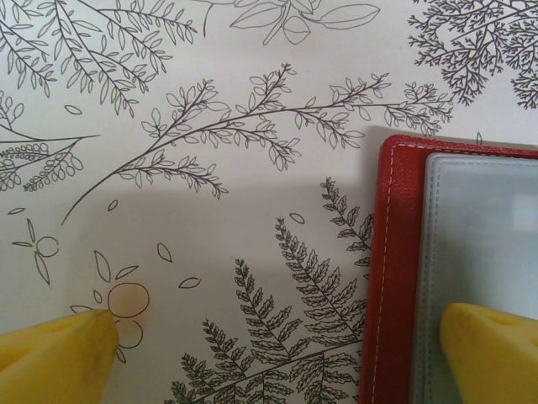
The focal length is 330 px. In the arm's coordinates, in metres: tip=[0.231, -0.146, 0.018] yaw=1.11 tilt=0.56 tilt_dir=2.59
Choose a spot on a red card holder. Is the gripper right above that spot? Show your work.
Red card holder: pixel (387, 345)
Where the gripper would land: (276, 316)
Gap right in the picture ≈ 0.032 m
Gap up in the picture ≈ -0.008 m
Picture right, in the arm's axes = (cos(yaw), sin(yaw)) = (cos(1.11), sin(1.11)) = (0.445, 0.896)
Picture up, in the arm's axes = (-sin(yaw), cos(yaw)) = (-0.896, 0.445)
Move = gap right · picture right + gap up · picture up = 0.032 · (0.445, 0.896) + (-0.008) · (-0.896, 0.445) = (0.021, 0.025) m
Target = tip + move = (0.231, -0.146) + (0.021, 0.025) = (0.252, -0.121) m
Length of the move = √(0.021² + 0.025²) = 0.033 m
Lined up (within 0.02 m)? 0.033 ≥ 0.02, so no
